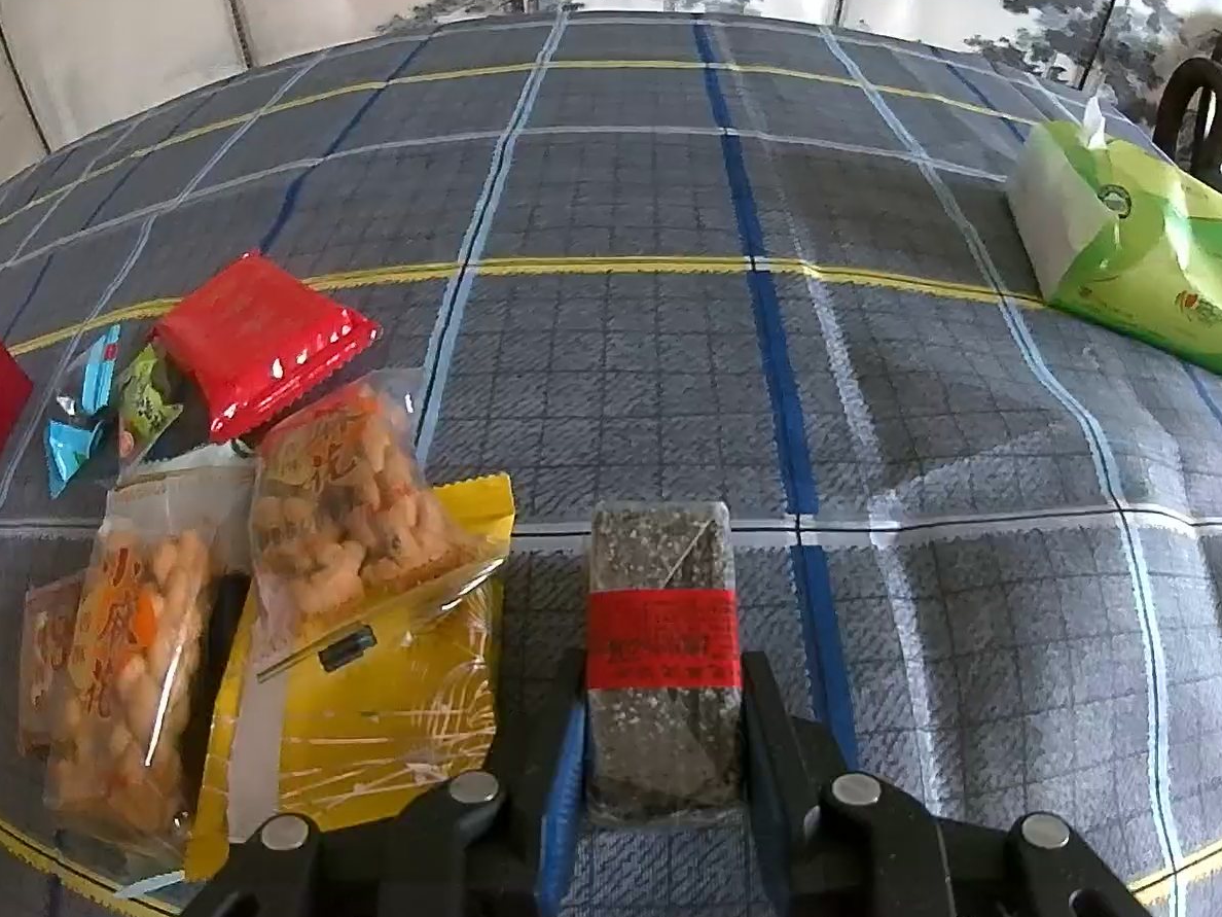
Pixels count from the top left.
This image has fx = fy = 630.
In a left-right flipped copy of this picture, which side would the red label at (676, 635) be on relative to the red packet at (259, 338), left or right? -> Left
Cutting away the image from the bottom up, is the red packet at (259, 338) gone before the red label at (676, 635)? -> No
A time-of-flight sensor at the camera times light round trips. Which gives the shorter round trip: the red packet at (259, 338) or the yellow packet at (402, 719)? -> The yellow packet
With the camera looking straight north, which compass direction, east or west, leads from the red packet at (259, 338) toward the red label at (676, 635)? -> East
